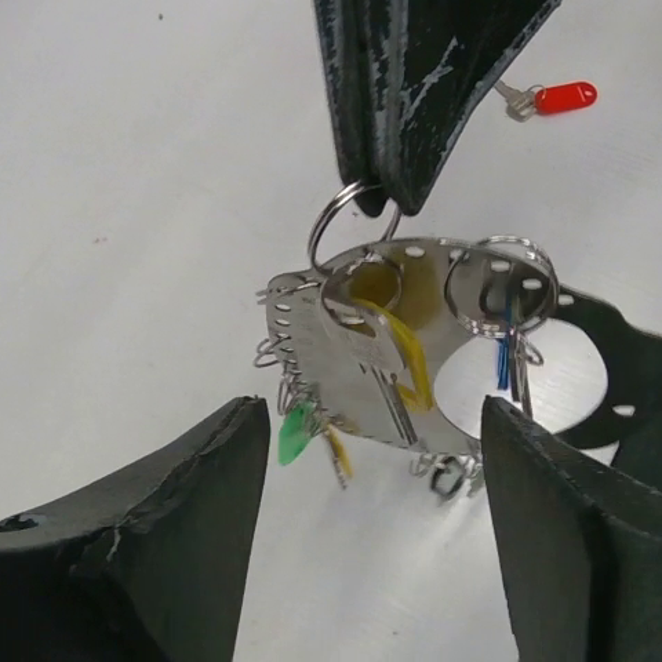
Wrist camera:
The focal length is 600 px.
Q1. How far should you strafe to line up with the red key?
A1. 14.0 centimeters right

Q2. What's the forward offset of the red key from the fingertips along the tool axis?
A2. 34.3 centimeters

